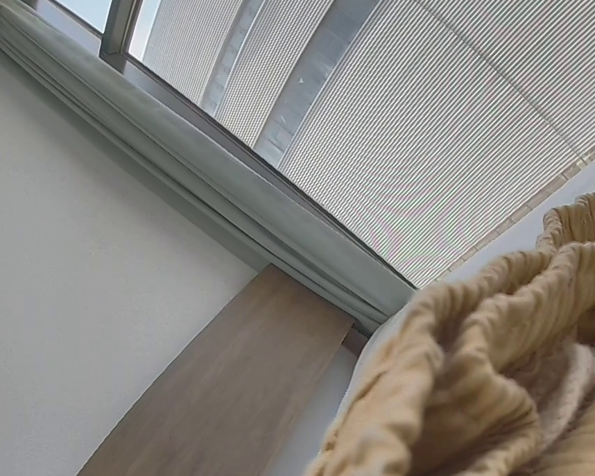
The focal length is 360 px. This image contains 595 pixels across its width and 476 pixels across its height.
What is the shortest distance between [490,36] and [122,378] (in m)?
1.370

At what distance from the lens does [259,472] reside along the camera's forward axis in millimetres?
852

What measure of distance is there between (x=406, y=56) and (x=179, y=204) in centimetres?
97.0

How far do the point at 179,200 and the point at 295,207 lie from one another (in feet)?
1.646

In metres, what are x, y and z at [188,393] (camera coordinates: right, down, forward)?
(-0.321, 0.412, 0.959)

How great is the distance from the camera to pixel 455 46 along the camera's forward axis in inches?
35.22

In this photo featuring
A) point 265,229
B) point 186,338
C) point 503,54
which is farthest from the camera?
point 265,229

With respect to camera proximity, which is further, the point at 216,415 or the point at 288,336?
the point at 288,336

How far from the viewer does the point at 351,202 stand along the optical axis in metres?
1.263

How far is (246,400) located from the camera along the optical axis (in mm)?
993

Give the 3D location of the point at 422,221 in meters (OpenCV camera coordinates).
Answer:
(0.403, -0.063, 1.147)

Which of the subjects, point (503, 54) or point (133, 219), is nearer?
point (503, 54)

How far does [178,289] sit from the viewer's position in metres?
1.264

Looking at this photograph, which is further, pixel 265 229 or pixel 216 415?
pixel 265 229

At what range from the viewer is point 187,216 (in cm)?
148.3

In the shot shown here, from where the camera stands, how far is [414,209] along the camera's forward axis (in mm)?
1147

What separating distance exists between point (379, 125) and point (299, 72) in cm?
31.5

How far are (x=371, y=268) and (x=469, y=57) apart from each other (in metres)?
0.717

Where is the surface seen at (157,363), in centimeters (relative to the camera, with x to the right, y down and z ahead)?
(-44.0, 35.6, 105.4)

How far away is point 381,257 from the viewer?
1271mm

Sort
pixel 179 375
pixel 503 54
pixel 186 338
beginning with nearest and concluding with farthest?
1. pixel 503 54
2. pixel 179 375
3. pixel 186 338

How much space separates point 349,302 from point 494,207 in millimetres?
598

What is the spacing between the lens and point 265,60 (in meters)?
1.224
